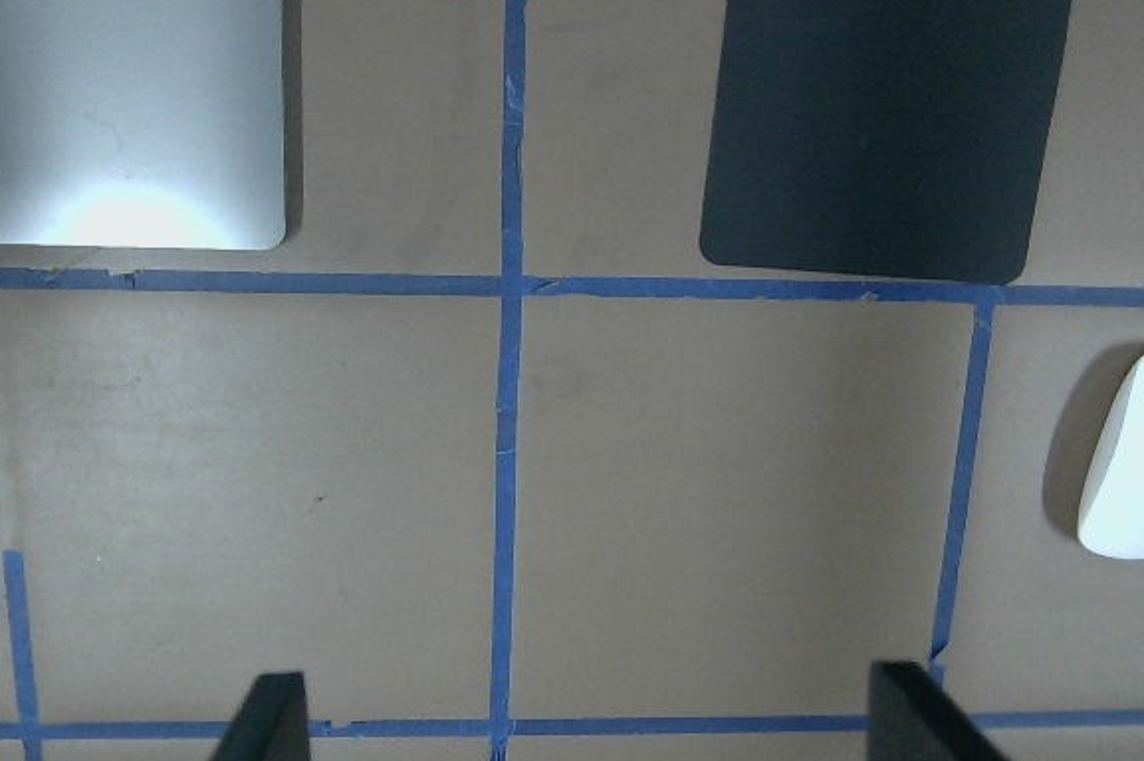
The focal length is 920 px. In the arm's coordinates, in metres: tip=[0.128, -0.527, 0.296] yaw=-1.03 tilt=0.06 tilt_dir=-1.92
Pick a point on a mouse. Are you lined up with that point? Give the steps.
Mouse: pixel (1111, 512)
Going straight down, the gripper lands at: (515, 386)
Gap right in the picture ≈ 0.305 m
Gap up in the picture ≈ -0.072 m
Picture right, in the arm's axes = (cos(yaw), sin(yaw)) = (cos(-1.03), sin(-1.03)) = (0.515, -0.857)
Picture up, in the arm's axes = (-sin(yaw), cos(yaw)) = (0.857, 0.515)
Move = gap right * picture right + gap up * picture up = 0.305 * (0.515, -0.857) + (-0.072) * (0.857, 0.515) = (0.095, -0.298) m
New position = tip + move = (0.128, -0.527) + (0.095, -0.298) = (0.223, -0.825) m
Length of the move = sqrt(0.095^2 + (-0.298)^2) = 0.313 m
Lined up (within 0.02 m)? 0.313 >= 0.02, so no
